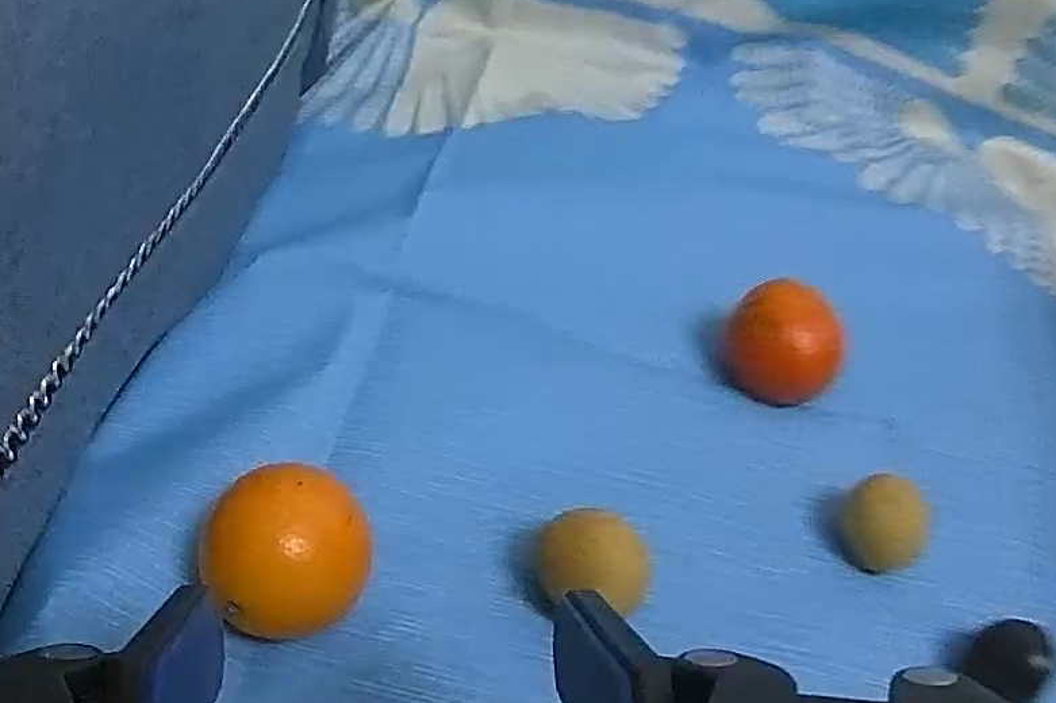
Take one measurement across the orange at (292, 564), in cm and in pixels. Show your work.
Actual span ≈ 3.8 cm
Endpoints: (243, 476), (327, 626)
Span in pixels = sqrt((327 - 243)^2 + (626 - 476)^2) = 172 px
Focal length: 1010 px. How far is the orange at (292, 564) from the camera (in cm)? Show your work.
Distance = focal length * actual span / span in pixels = 1010 * 3.8 / 172 = 22.3 cm
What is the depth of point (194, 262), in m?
0.306
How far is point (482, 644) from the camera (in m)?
0.231
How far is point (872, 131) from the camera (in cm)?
44.7
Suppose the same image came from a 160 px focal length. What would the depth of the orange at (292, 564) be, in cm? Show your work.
Distance = focal length * actual span / span in pixels = 160 * 3.8 / 172 = 3.5 cm
